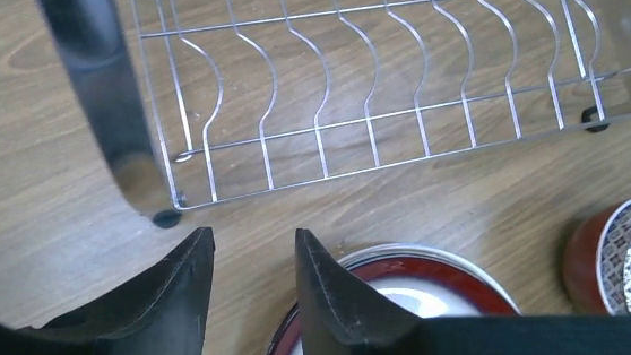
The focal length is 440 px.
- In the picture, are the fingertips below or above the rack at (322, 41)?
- In the picture, the fingertips are below the rack at (322, 41).
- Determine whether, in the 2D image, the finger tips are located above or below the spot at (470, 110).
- The finger tips appear below the spot at (470, 110) in the 2D image.
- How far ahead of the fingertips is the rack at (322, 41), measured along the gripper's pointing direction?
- 0.240 m more.
